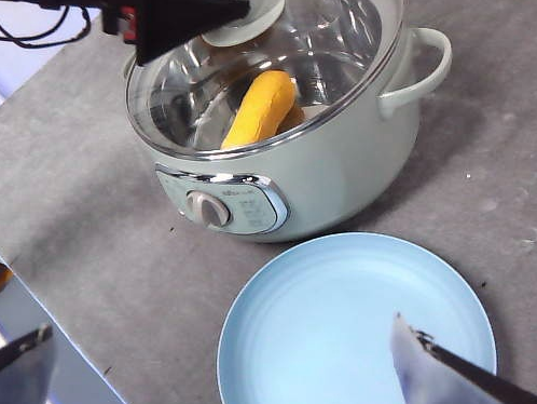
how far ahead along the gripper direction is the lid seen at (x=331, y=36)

About 0.388 m along the axis.

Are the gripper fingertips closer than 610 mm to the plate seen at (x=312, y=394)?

Yep.

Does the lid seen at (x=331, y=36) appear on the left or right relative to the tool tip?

Right, judging by the image.

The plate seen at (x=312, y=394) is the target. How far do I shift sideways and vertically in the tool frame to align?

It's 0.064 m right and 0.166 m down.

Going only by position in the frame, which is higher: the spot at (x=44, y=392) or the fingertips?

In the frame, the fingertips appear higher than the spot at (x=44, y=392).

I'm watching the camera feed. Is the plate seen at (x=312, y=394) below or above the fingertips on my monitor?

In the picture, the plate seen at (x=312, y=394) is below the fingertips.

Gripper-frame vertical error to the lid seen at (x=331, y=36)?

Go 0.089 m up.

